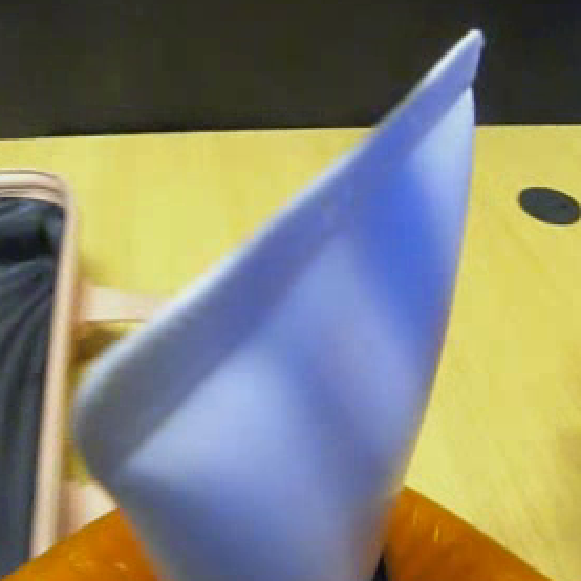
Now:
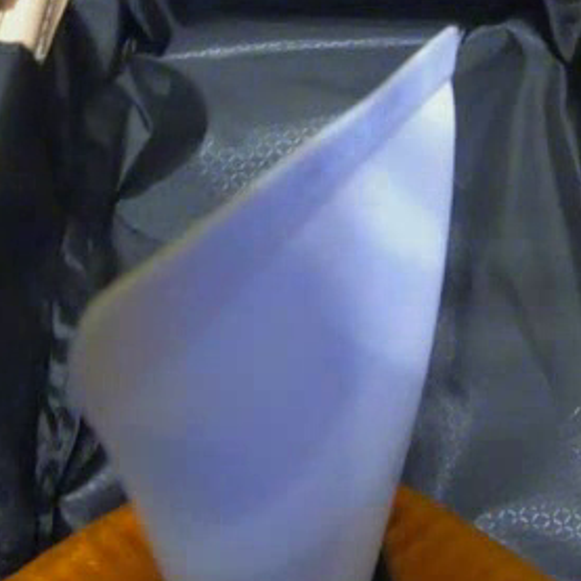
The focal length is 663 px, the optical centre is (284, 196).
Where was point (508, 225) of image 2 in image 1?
out of view
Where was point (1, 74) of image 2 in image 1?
out of view
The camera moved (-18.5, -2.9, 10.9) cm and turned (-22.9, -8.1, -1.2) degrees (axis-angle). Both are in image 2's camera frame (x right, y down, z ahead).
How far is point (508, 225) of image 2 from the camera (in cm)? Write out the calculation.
In image 1: out of view, so can't triangulate
Estimated depth ≈ 21.4 cm
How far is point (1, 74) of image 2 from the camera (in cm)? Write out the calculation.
In image 1: out of view, so can't triangulate
Estimated depth ≈ 16.8 cm
